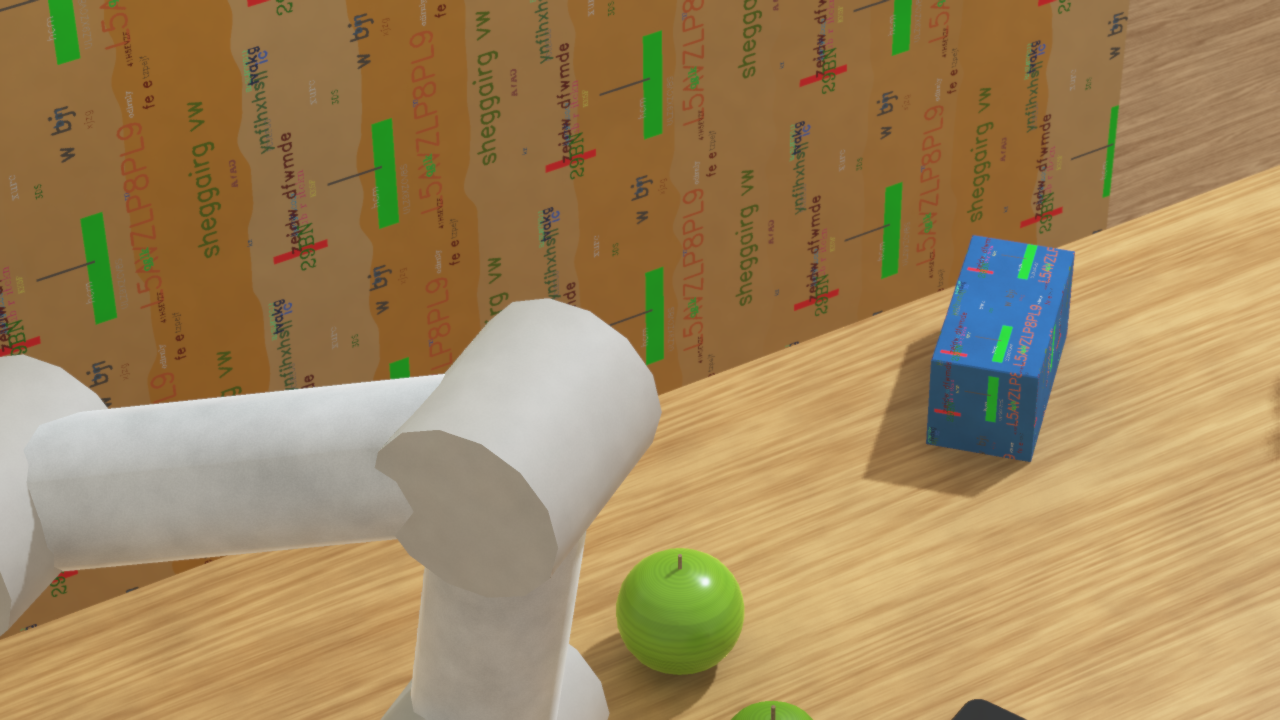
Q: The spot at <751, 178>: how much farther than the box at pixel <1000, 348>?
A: 1.5 ft.
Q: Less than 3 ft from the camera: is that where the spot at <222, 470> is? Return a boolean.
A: False
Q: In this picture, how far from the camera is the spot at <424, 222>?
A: 7.9 ft.
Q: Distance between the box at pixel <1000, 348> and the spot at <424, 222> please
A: 1.7 ft.
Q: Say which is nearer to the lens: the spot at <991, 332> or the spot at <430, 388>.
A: The spot at <430, 388>.
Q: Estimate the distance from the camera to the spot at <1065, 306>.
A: 7.1 ft.
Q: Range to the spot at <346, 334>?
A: 8.0 ft.
